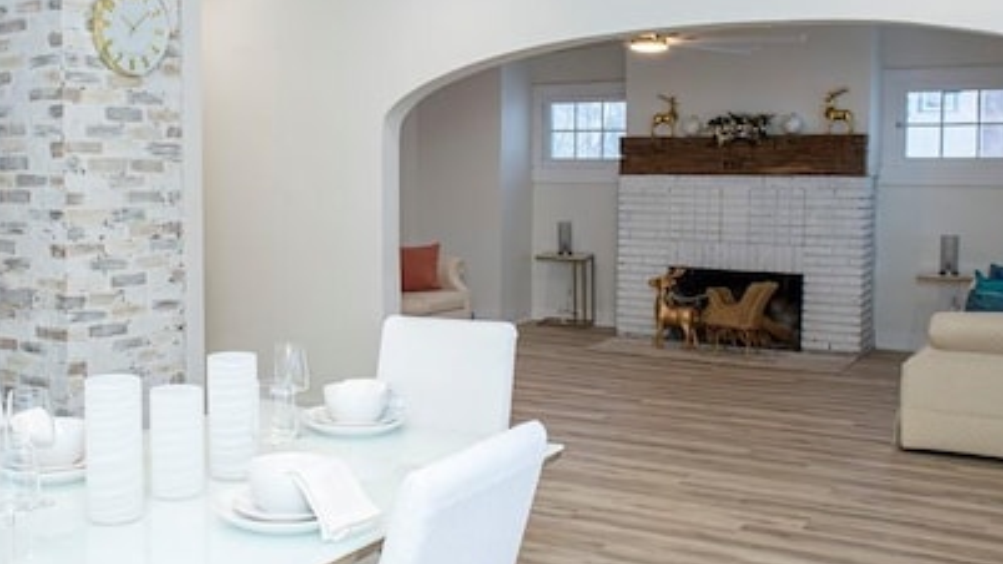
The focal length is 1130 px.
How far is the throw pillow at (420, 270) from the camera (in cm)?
806.2
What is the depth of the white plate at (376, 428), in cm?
275.4
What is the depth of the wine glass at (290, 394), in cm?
259.4
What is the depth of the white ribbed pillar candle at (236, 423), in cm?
235.7
